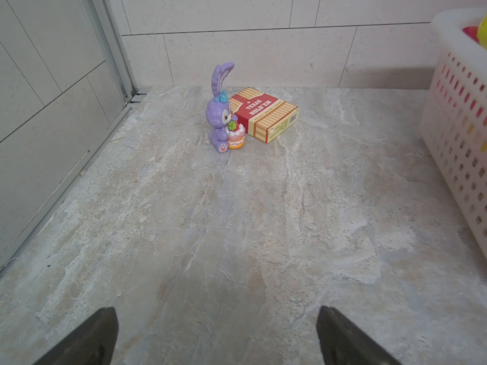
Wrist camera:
**I need to line up with the red striped card box at (266, 113). How far sideways?**
Right by 0.06 m

**How far does the arm still need to advance before the fingertips are even with the red striped card box at (266, 113)?**
0.23 m

**In the end effector frame, what up/down move lines me up with the red striped card box at (266, 113)?**
Up by 0.04 m

